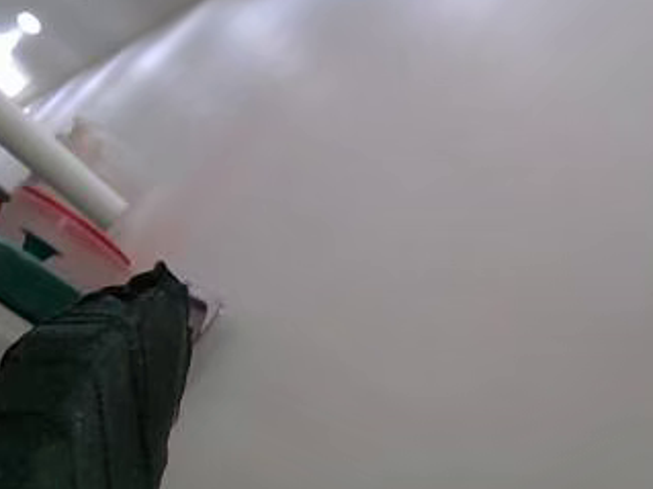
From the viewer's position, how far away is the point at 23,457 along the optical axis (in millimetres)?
69

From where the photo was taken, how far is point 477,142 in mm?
821

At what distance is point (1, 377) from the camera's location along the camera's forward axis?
81mm

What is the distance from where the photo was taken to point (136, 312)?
0.092 metres

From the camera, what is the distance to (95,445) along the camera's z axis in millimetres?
77

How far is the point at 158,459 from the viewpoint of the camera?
0.098 meters

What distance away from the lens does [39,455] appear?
69 mm
